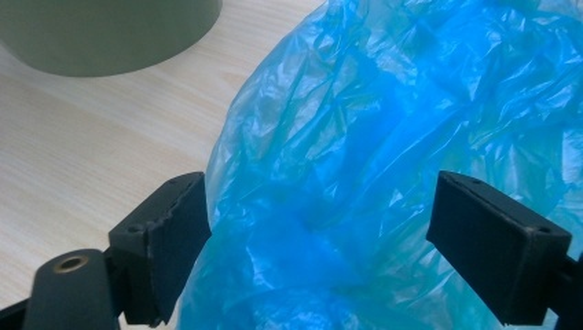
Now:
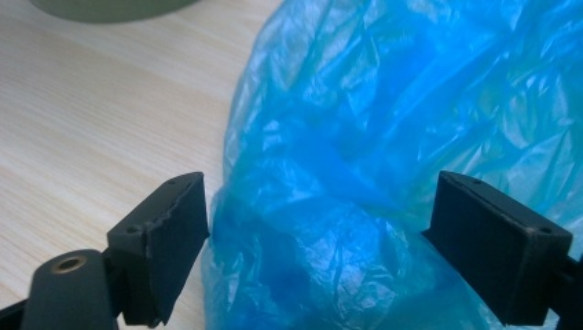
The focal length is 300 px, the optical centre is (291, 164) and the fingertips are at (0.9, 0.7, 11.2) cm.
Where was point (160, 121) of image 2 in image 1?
[137, 182]
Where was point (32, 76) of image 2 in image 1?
[10, 134]
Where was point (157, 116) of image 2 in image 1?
[134, 176]
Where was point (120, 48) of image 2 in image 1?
[100, 103]
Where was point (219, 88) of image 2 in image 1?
[196, 147]
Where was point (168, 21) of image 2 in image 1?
[148, 74]
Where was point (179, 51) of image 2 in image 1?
[157, 106]
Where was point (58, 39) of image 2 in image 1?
[39, 94]
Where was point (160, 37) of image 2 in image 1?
[139, 91]
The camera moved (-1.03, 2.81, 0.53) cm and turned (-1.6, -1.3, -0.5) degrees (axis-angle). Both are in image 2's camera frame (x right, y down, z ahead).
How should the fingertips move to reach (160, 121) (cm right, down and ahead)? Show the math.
Match in image 1: (137, 182)
Lens distortion: small
Without the rotation = (137, 182) rotated by (1.6, 1.3, 0.5) degrees = (146, 172)
Disparity in y = 172 − 121 = 51 px
Pixels from centre = 172 − 164 = 8 px
Depth = (focal length × move down − pixels from centre × move ahead) / disparity = (300 × 2.81 − 8 × 0.53) / 51 = (843 − 4.24) / 51 = 838.76 / 51 = 16.4 cm
Right of the camera = (x − centre x) × depth / focal length = (160 − 291) × 16.4 / 300 = -7.2 cm
Down from the camera = (y − centre y) × depth / focal length = (121 − 164) × 16.4 / 300 = -2.4 cm
From the fingertips = (right, down, depth) − fingertips = (-7.2, -2.4, 16.4) − (0.9, 0.7, 11.2) = (-8.1, -3.1, 5.2) cm
Would the fingertips close on that exact spot? no
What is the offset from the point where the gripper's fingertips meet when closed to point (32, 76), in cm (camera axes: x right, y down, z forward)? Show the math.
Match in image 1: (10, 134)
Lens distortion: small
Without the rotation = (10, 134) rotated by (1.6, 1.3, 0.5) degrees = (22, 124)
Disparity in y = 124 − 76 = 48 px
Pixels from centre = 124 − 164 = -40 px
Depth = (focal length × move down − pixels from centre × move ahead) / disparity = (300 × 2.81 − (-40) × 0.53) / 48 = (843 − (-21.2)) / 48 = 864.2 / 48 = 18.0 cm
Right of the camera ≈ -15.7 cm
Down from the camera ≈ -5.4 cm
From the fingertips = (right, down, depth) − fingertips = (-15.7, -5.4, 18.0) − (0.9, 0.7, 11.2) = (-16.6, -6.1, 6.8) cm
Would the fingertips close on that exact spot? no
